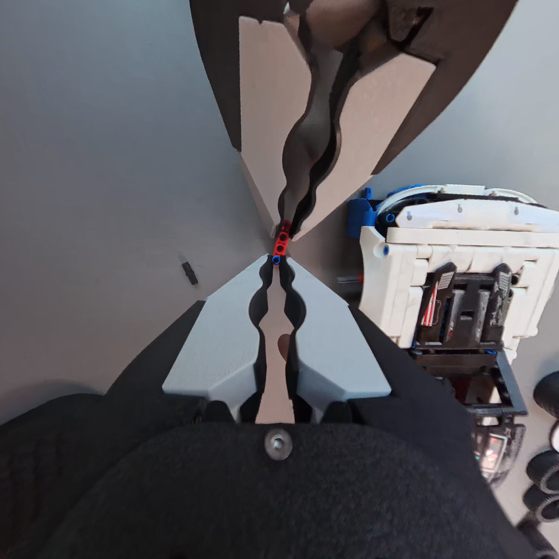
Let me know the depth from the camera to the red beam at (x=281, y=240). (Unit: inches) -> about 6.3 in
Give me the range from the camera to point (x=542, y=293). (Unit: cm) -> about 13.8 cm
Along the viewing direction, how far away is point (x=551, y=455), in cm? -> about 23.9 cm
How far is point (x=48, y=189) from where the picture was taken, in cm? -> about 14.6 cm
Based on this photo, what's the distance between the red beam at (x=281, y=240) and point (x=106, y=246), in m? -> about 0.118 m
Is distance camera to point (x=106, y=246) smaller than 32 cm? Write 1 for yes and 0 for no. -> 1
